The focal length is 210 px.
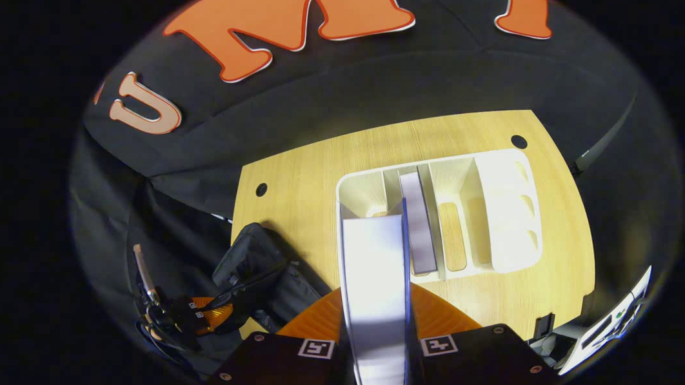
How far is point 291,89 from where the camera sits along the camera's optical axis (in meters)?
0.40

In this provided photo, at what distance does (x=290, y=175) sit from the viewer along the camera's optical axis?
0.68 metres

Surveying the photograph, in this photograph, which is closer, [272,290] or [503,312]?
[503,312]

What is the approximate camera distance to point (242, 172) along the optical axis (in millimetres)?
796

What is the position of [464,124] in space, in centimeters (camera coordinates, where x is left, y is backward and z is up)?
(-36.2, -52.3, 24.2)

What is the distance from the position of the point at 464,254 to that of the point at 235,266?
0.60m

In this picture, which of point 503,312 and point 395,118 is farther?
point 395,118

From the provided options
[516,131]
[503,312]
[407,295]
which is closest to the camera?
[407,295]

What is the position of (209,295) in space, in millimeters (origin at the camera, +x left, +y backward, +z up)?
(703, -761, -563)

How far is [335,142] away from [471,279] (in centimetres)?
59.3

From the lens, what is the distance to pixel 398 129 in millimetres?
597

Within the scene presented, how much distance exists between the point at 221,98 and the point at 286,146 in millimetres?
326

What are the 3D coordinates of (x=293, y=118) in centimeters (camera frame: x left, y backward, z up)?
(13.8, -52.0, 22.4)

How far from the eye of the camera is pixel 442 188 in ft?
1.34

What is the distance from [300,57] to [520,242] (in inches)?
21.42

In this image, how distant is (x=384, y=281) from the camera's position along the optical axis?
0.299 feet

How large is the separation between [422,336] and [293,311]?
1.652 feet

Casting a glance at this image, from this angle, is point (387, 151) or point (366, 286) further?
point (387, 151)

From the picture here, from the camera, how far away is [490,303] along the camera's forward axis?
29.9 cm

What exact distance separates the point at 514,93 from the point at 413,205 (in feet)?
1.67

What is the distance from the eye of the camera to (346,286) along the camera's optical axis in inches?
3.72

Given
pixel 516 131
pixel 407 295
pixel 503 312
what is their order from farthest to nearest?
pixel 516 131
pixel 503 312
pixel 407 295

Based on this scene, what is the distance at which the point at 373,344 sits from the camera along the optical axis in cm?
8.1
